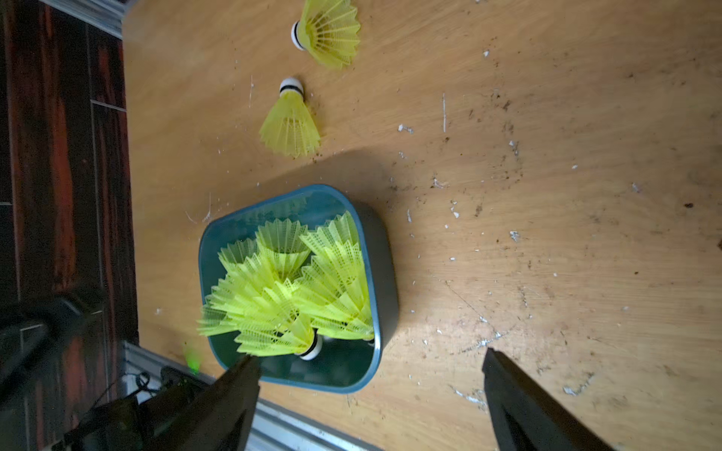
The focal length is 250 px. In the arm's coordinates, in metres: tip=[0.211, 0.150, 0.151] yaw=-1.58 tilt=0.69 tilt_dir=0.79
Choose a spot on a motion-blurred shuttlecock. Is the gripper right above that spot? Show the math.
Motion-blurred shuttlecock: pixel (282, 246)
Where the gripper would land: (448, 286)
Gap right in the picture ≈ -0.167 m
Gap up in the picture ≈ 0.026 m
Picture right, in the arm's axes = (cos(yaw), sin(yaw)) = (cos(-1.58), sin(-1.58)) = (-0.009, -1.000)
Picture up, in the arm's axes = (-sin(yaw), cos(yaw)) = (1.000, -0.009)
Move = gap right * picture right + gap up * picture up = -0.167 * (-0.009, -1.000) + 0.026 * (1.000, -0.009) = (0.028, 0.167) m
Goal = tip + move = (0.211, 0.150) + (0.028, 0.167) = (0.239, 0.317) m
Length of the move = sqrt(0.028^2 + 0.167^2) = 0.169 m
Lined up (within 0.02 m)? 0.169 >= 0.02, so no
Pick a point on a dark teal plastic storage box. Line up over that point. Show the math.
Dark teal plastic storage box: pixel (342, 370)
Where the gripper would land: (448, 286)
Gap right in the picture ≈ -0.082 m
Gap up in the picture ≈ -0.072 m
Picture right, in the arm's axes = (cos(yaw), sin(yaw)) = (cos(-1.58), sin(-1.58)) = (-0.009, -1.000)
Picture up, in the arm's axes = (-sin(yaw), cos(yaw)) = (1.000, -0.009)
Move = gap right * picture right + gap up * picture up = -0.082 * (-0.009, -1.000) + (-0.072) * (1.000, -0.009) = (-0.071, 0.083) m
Goal = tip + move = (0.211, 0.150) + (-0.071, 0.083) = (0.140, 0.233) m
Length of the move = sqrt((-0.071)^2 + 0.083^2) = 0.109 m
Lined up already (within 0.02 m)? 0.109 >= 0.02, so no
